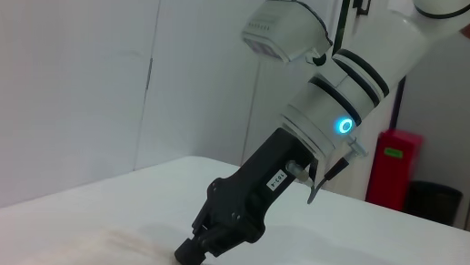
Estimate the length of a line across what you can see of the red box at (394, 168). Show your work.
Real size ~ 20.2 cm
Edges: (373, 162), (411, 173)
Size in the image = sqrt((411 - 373)**2 + (173 - 162)**2) = 40 px
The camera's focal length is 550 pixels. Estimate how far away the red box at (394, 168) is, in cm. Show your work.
Depth = focal length * real size / size in the image = 550 * 20.2 / 40 = 277.8 cm
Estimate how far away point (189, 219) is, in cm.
62.9
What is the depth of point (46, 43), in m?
0.570
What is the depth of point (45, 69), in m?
0.575
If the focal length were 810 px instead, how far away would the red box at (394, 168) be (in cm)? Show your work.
Depth = focal length * real size / size in the image = 810 * 20.2 / 40 = 409.1 cm
